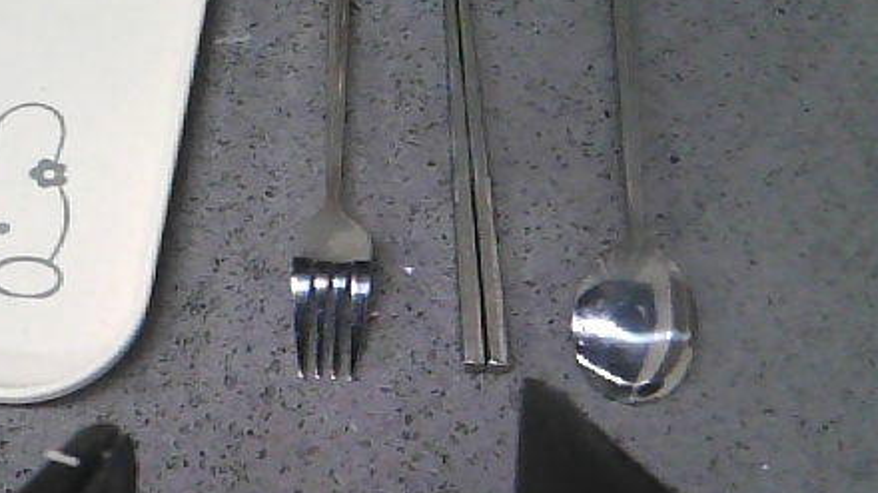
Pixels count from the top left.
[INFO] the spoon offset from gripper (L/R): 94 mm right
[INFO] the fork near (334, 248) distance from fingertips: 190 mm
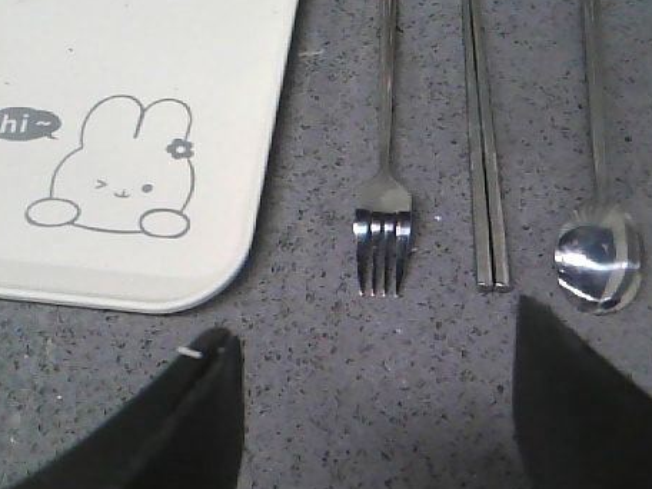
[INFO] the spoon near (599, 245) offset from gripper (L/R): 94 mm right
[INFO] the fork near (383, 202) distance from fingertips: 194 mm
